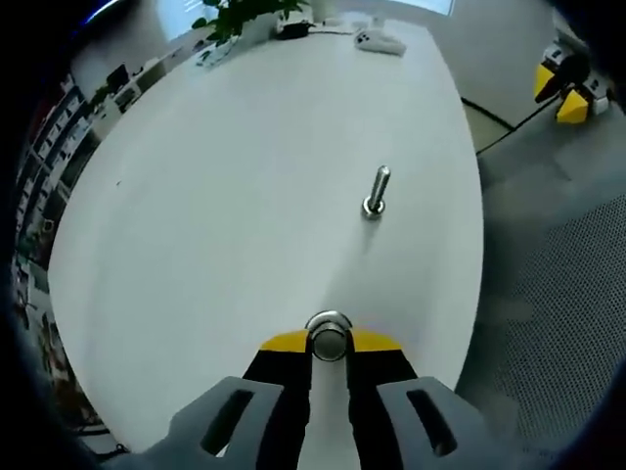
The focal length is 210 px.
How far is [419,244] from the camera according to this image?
0.18m

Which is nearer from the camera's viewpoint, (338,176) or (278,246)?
(278,246)

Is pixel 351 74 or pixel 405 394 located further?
pixel 351 74

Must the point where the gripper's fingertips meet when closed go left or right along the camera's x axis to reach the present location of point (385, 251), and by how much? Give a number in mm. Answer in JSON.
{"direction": "right", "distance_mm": 56}

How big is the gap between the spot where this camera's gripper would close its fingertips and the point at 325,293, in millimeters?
46

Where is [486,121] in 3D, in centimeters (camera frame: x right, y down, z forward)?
(168.3, -122.2, 141.2)

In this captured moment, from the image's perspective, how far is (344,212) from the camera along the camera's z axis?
19.6 centimetres

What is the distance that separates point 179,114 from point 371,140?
0.41 meters

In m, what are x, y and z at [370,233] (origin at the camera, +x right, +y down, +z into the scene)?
(0.041, -0.005, 0.187)

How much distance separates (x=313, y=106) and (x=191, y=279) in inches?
11.10

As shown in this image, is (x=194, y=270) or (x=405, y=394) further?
(x=194, y=270)

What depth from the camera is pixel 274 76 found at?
1.055 ft

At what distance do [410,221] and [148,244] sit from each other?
313mm

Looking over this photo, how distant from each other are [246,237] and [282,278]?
5.5 centimetres

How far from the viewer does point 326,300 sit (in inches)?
6.60

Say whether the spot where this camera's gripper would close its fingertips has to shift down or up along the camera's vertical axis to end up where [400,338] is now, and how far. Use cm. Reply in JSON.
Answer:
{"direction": "down", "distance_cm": 3.3}

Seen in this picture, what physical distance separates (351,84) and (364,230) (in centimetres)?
28.4

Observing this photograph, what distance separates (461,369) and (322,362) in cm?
13.3

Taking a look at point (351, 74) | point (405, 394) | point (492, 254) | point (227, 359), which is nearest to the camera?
point (405, 394)

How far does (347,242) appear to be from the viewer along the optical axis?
18.5 centimetres

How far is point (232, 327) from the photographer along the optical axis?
0.16 metres

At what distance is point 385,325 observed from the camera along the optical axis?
0.516 feet

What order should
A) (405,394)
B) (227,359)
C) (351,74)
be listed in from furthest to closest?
(351,74) → (227,359) → (405,394)

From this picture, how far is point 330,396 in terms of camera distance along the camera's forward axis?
0.449 feet

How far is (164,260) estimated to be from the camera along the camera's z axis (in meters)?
0.18

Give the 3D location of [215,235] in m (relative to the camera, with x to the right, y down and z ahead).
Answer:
(-0.114, -0.003, 0.193)

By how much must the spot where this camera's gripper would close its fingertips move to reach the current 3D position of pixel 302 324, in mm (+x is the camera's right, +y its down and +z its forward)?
(-17, 21, 37)
